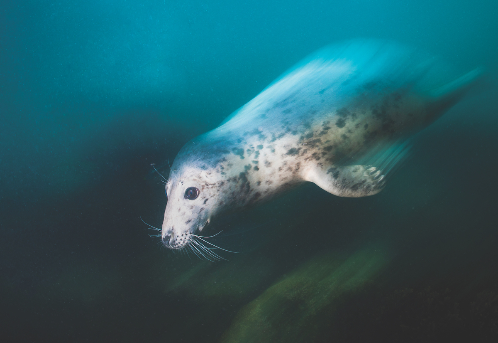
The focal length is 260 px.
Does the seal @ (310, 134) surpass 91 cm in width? no
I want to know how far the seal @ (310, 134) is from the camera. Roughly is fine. 94 cm or so.
